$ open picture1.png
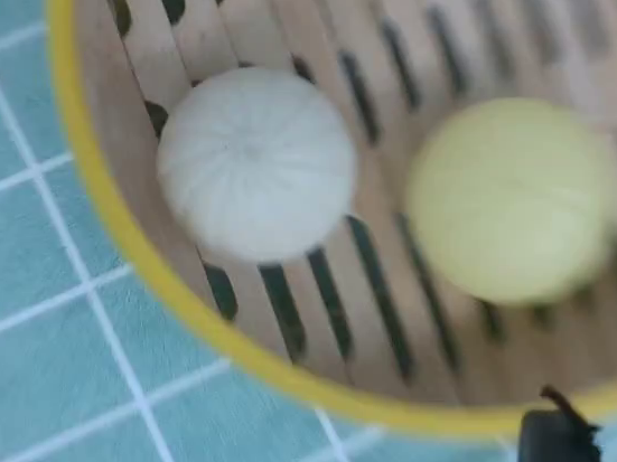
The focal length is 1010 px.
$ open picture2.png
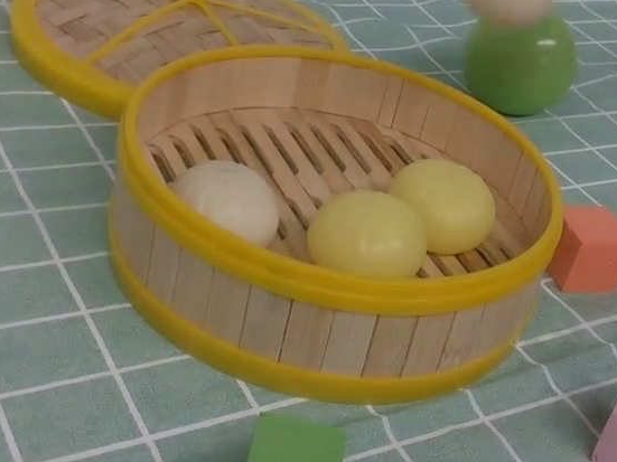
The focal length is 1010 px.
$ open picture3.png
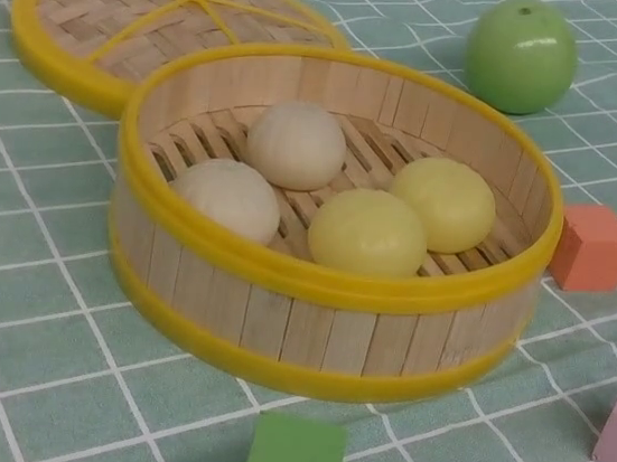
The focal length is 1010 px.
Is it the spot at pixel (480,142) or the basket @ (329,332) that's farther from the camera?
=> The spot at pixel (480,142)
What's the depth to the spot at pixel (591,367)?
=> Approx. 50 centimetres
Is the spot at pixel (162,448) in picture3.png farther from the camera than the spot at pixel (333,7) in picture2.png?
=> No
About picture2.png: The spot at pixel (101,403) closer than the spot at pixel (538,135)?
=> Yes
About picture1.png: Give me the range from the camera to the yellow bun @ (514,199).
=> Approx. 26 centimetres
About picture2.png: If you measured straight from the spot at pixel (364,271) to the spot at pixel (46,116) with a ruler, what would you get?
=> Approx. 24 centimetres
